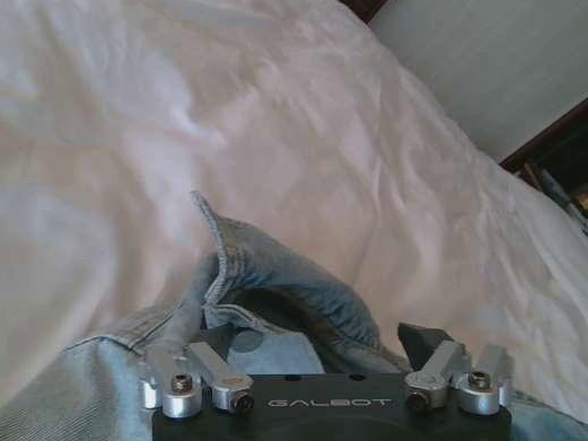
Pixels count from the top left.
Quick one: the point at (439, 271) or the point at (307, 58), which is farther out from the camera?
the point at (307, 58)
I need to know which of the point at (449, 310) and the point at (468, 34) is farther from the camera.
the point at (468, 34)
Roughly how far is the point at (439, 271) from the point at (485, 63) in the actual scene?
313.4 cm
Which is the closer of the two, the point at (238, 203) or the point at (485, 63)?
the point at (238, 203)
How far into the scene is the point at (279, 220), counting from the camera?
43.4 cm
